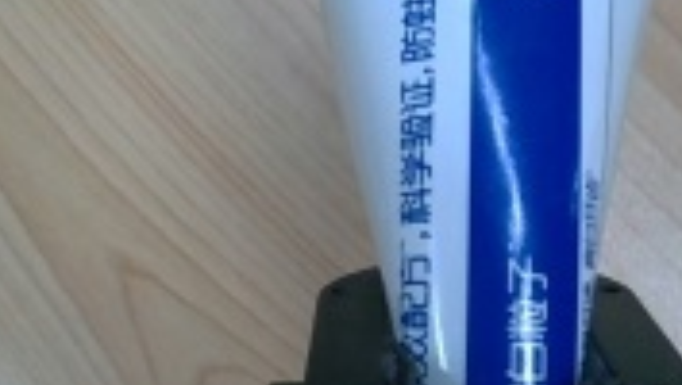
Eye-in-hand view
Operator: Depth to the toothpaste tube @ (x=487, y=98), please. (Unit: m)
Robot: roughly 0.08 m
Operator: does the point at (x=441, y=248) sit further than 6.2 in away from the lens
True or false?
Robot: false
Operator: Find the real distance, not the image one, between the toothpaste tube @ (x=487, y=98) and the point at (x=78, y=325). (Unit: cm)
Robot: roughly 13 cm
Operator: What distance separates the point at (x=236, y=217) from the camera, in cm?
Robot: roughly 18 cm
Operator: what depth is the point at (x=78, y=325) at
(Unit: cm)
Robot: roughly 18 cm
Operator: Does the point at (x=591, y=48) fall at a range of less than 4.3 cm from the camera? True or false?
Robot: false
